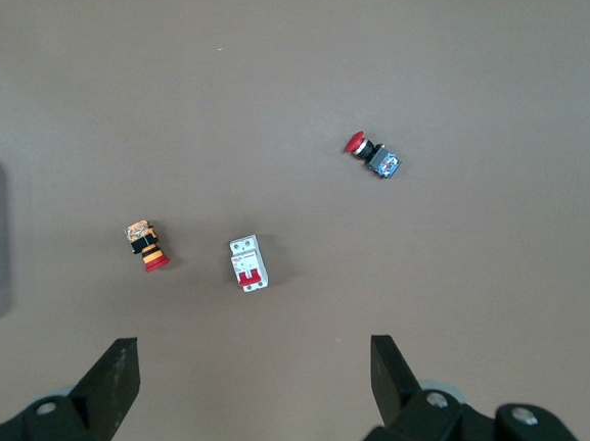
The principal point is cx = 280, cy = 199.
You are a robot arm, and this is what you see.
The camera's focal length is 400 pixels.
Operator: Please provide the camera-relative position of the white circuit breaker as an (x, y, z) triple in centimeters, using the convention x right, y down, z forward.
Robot: (-4.6, 8.6, 56.4)
